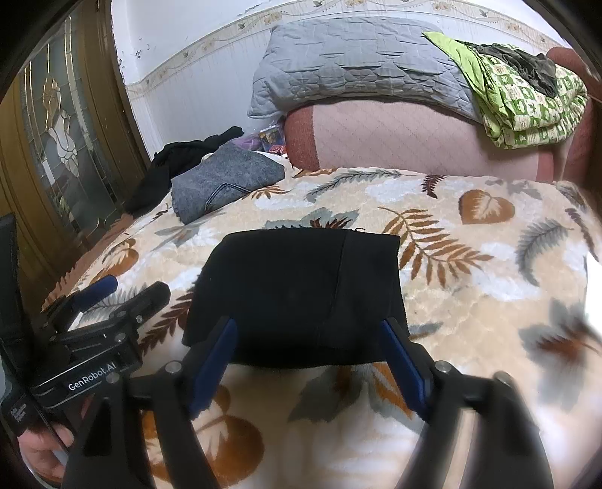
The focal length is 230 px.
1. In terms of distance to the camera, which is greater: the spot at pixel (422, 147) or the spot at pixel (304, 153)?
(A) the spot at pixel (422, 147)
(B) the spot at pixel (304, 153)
B
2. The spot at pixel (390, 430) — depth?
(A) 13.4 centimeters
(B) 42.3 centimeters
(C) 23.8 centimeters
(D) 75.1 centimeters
A
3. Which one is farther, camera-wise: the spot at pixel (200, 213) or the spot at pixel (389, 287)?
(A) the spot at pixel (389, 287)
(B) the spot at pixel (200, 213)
B
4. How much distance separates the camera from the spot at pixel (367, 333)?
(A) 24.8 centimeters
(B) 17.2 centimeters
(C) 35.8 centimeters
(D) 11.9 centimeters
B
